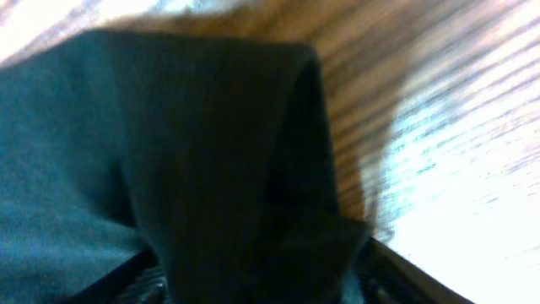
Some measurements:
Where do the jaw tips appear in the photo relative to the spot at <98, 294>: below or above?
In the photo, the jaw tips are above the spot at <98, 294>.
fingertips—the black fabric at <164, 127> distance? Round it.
Distance from the claw tips to the black fabric at <164, 127> is estimated at 2 in.
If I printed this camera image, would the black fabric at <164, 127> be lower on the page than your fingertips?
No.
